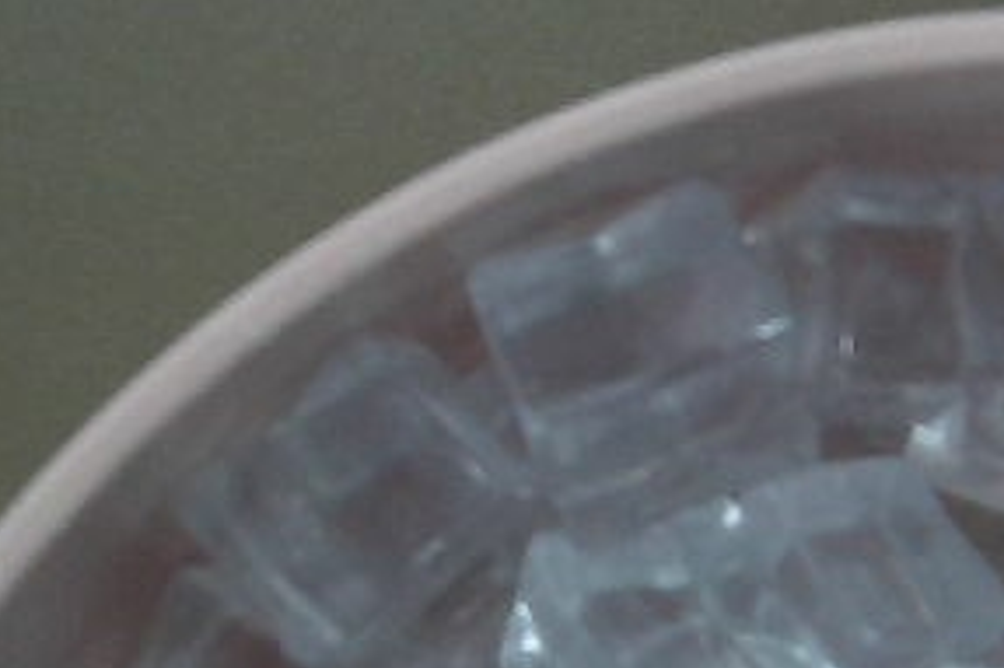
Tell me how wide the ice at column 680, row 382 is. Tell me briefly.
It measures about 1.1 inches.
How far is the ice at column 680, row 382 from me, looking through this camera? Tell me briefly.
That's 6.0 inches.
